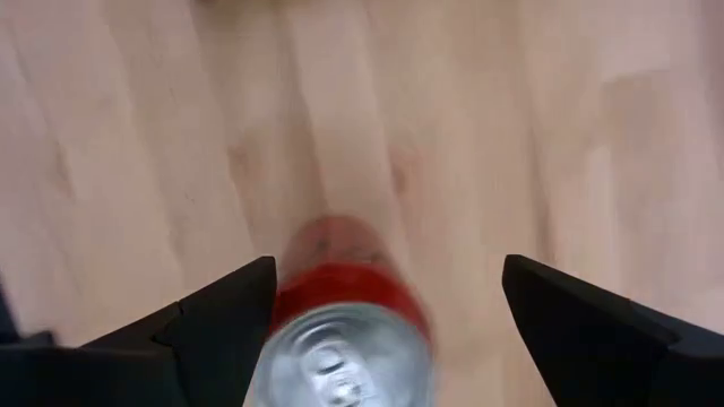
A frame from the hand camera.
Q: Determine, in the wrist camera frame, whether the TCP must shift up or down to point straight at the red Coca-Cola can at pixel 341,329.
A: down
Q: What's the sideways correction so the jaws line up with the red Coca-Cola can at pixel 341,329?
A: left by 1.6cm
